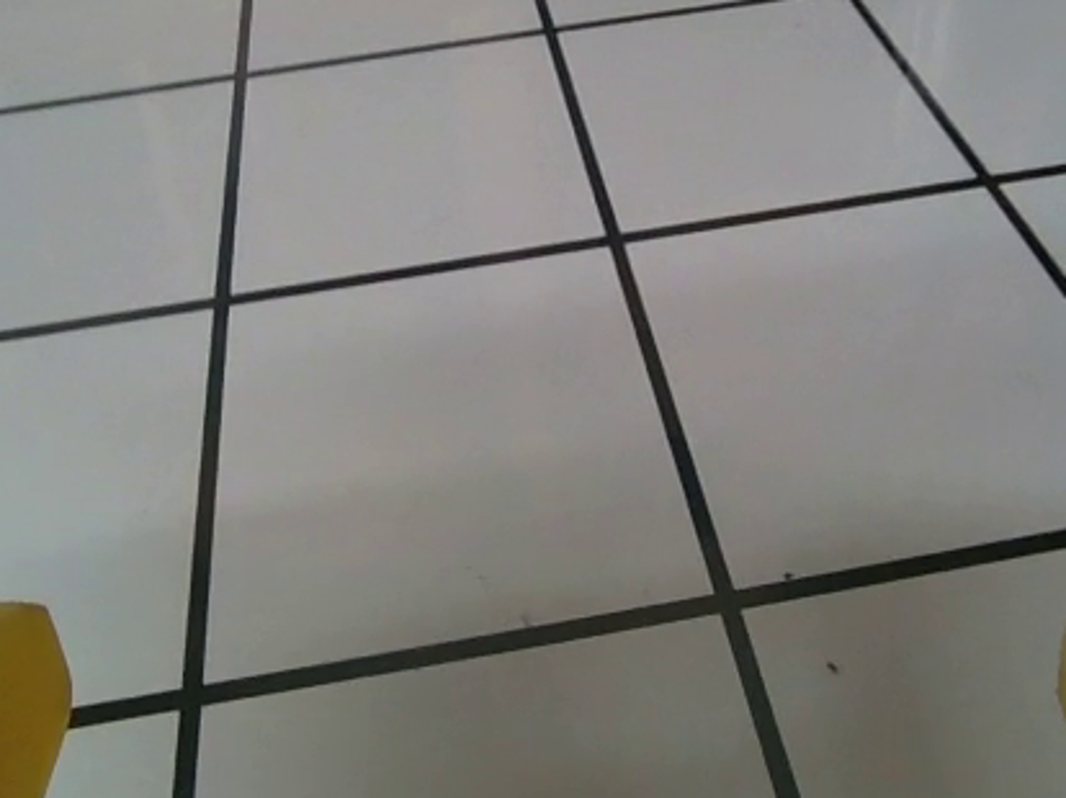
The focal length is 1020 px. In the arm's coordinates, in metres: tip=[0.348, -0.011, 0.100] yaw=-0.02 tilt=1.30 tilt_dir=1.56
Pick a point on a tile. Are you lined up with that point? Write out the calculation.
Tile: at (593, 760)
Spot straight below the gripper: below the picture
Gap right in the picture ≈ 0.001 m
Gap up in the picture ≈ 0.026 m
Picture right, in the arm's axes = (cos(yaw), sin(yaw)) = (cos(-0.02), sin(-0.02)) = (1.000, -0.020)
Picture up, in the arm's axes = (-sin(yaw), cos(yaw)) = (0.020, 1.000)
Move = gap right × picture right + gap up × picture up = 0.001 × (1.000, -0.020) + 0.026 × (0.020, 1.000) = (0.002, 0.026) m
New position = tip + move = (0.348, -0.011) + (0.002, 0.026) = (0.350, 0.015) m
Length of the move = √(0.002² + 0.026²) = 0.026 m
Lined up (within 0.02 m)? 0.026 ≥ 0.02, so no
